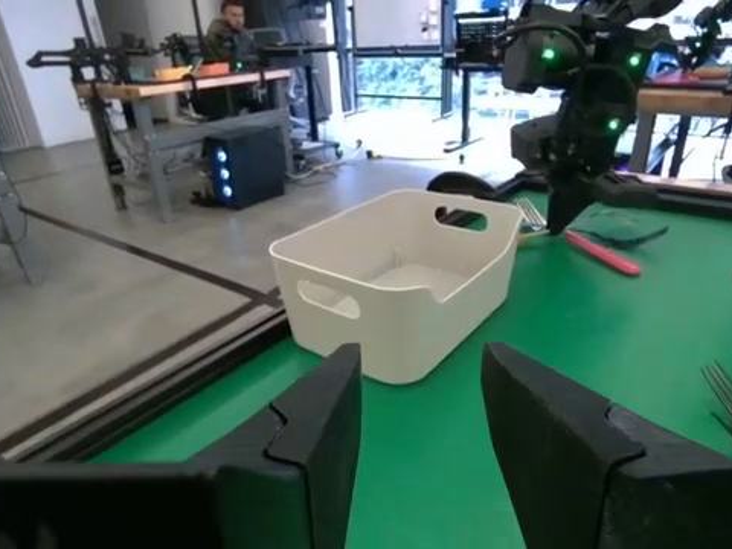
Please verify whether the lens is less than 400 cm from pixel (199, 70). yes
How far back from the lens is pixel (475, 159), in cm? Around 432.6 cm.
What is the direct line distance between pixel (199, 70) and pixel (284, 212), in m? It comes to 1.067 m.
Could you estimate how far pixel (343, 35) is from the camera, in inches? About 201.6 in.
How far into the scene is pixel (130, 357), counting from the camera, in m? Maybe 1.925 m.
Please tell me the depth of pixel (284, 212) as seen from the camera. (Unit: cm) Roughly 342.8 cm.
